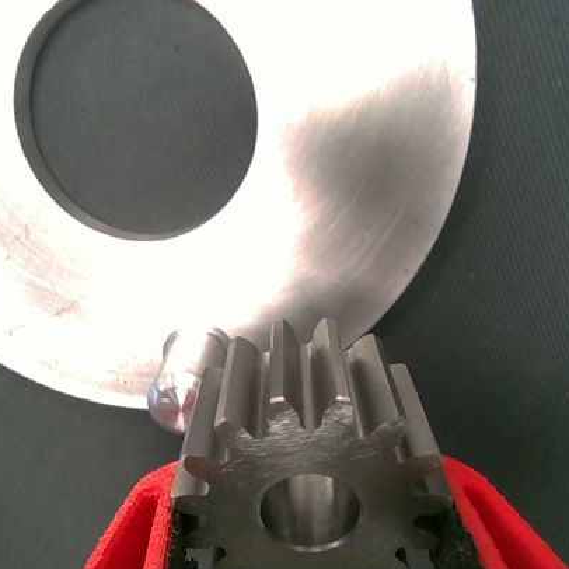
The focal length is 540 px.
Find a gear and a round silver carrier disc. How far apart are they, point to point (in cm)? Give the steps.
Gear: at (285, 458), depth ≈ 7.4 cm
Round silver carrier disc: at (335, 216), depth ≈ 11.5 cm
Difference across the image ≈ 4.5 cm
Depth difference = 11.5 − 7.4 = 4.1 cm
Distance = √(difference across the image² + depth difference²) = √(4.5² + 4.1²) = 6.1 cm
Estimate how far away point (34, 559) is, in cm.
16.7
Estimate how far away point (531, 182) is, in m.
0.116
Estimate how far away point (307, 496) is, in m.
0.087
